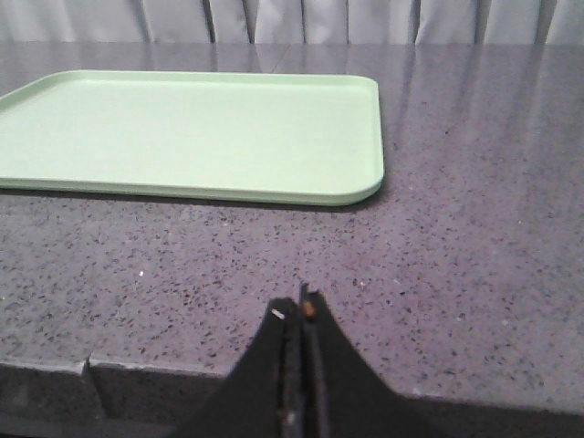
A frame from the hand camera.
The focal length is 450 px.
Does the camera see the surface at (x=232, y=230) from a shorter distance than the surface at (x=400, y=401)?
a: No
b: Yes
a: No
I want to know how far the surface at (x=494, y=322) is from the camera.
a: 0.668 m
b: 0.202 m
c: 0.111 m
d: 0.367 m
b: 0.202 m
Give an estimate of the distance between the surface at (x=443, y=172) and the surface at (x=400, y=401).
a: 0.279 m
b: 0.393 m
a: 0.279 m
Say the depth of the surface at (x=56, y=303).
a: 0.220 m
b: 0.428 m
a: 0.220 m
